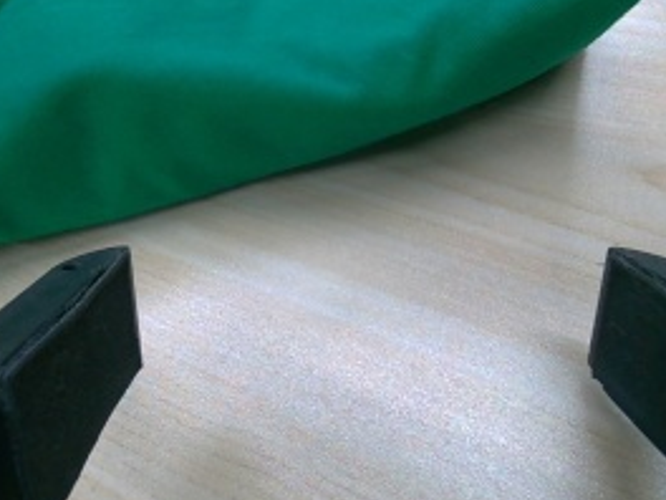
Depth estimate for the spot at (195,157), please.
137 mm
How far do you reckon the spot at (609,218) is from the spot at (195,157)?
99 mm
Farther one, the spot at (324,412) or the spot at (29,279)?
The spot at (29,279)
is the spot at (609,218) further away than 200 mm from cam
No
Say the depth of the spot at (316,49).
133 mm
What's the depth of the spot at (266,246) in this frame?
135 mm
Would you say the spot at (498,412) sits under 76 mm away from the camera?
No
